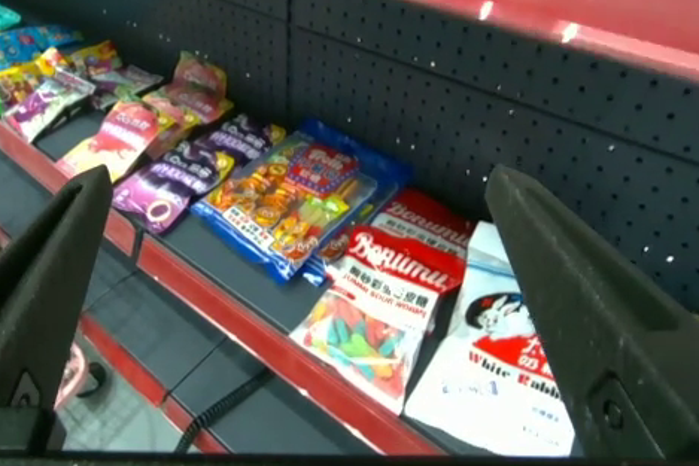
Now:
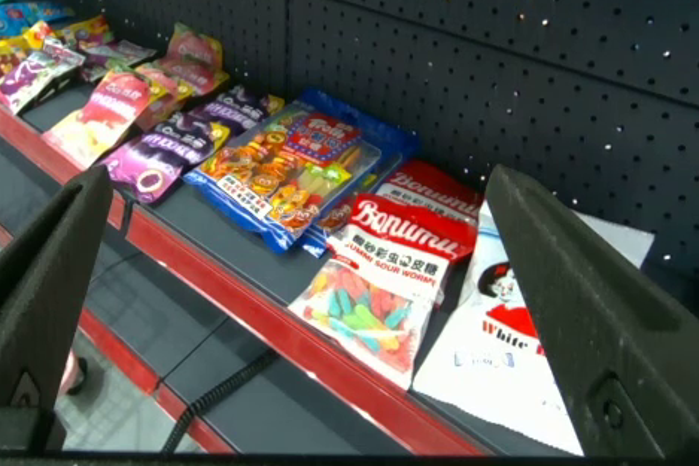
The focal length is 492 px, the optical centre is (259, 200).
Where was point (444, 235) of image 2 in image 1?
[435, 268]
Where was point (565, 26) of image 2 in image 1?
[547, 75]
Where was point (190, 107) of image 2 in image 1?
[196, 136]
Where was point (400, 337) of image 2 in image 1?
[393, 365]
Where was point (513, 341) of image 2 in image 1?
[497, 370]
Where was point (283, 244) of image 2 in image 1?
[285, 275]
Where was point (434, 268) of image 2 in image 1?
[425, 300]
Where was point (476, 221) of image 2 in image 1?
[465, 252]
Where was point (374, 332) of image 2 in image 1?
[369, 360]
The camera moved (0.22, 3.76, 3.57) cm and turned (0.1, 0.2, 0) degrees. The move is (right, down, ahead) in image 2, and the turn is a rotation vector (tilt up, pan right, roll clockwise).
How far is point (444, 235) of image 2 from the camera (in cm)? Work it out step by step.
In image 1: (435, 268)
Lens distortion: small
Without the rotation = (435, 268) rotated by (-0.1, -0.2, 0) degrees = (433, 269)
Shift in y = 269 - 235 = 34 px
Pixels from centre = 269 - 200 = 69 px
Depth = (focal length * move down - pixels from centre * move ahead) / shift = (492 * 3.76 - 69 * 3.57) / 34 = (1849.92 - 246.33) / 34 = 1603.59 / 34 = 47.2 cm
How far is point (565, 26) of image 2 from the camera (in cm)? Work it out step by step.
In image 1: (547, 75)
Lens distortion: small
Without the rotation = (547, 75) rotated by (-0.1, -0.2, 0) degrees = (545, 76)
Shift in y = 76 - 26 = 50 px
Pixels from centre = 76 - 200 = -124 px
Depth = (focal length * move down - pixels from centre * move ahead) / shift = (492 * 3.76 - (-124) * 3.57) / 50 = (1849.92 - (-442.68)) / 50 = 2292.6 / 50 = 45.9 cm
